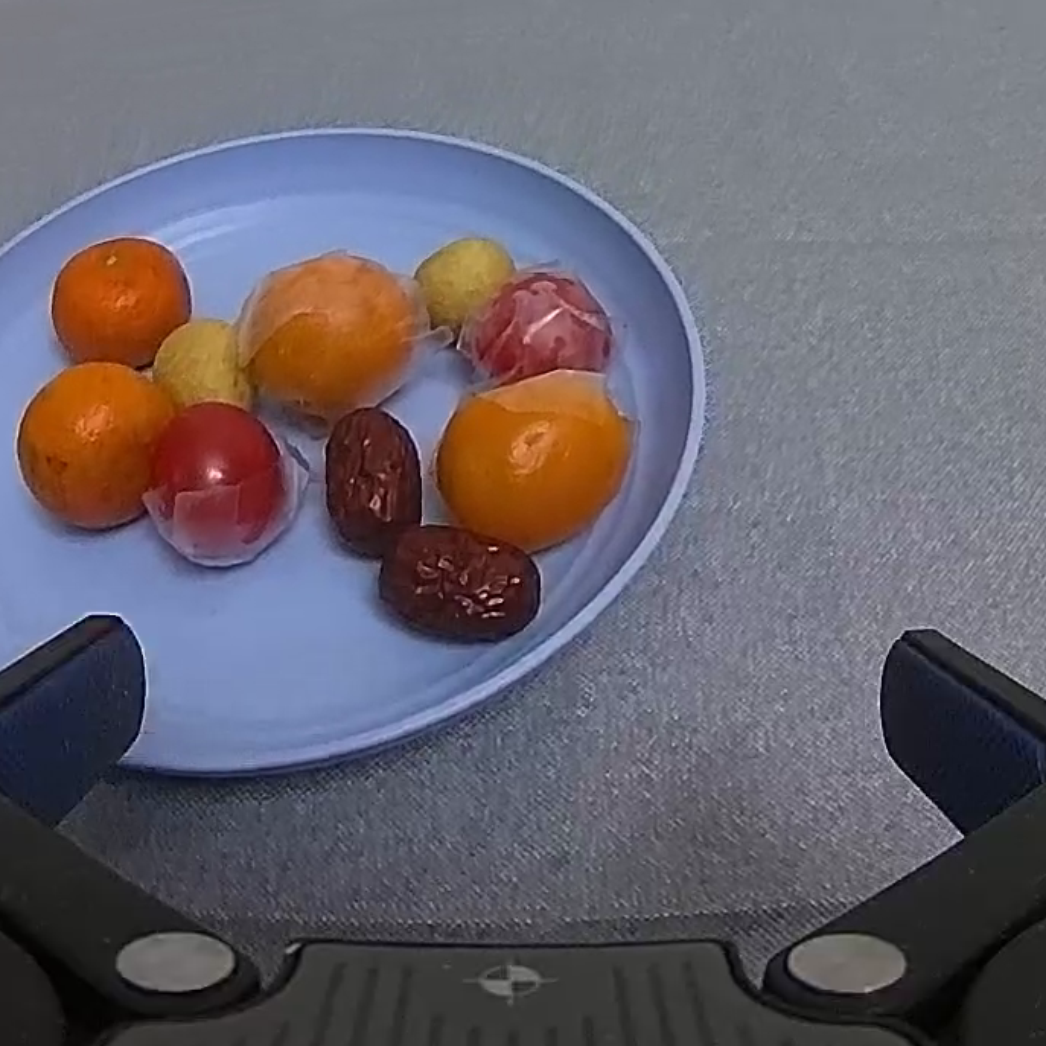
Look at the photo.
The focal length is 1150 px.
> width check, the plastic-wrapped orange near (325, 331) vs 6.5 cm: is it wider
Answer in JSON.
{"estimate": false}
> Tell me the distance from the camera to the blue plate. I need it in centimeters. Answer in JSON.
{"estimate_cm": 22.9}
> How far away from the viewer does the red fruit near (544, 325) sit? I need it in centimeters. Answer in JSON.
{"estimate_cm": 26.3}
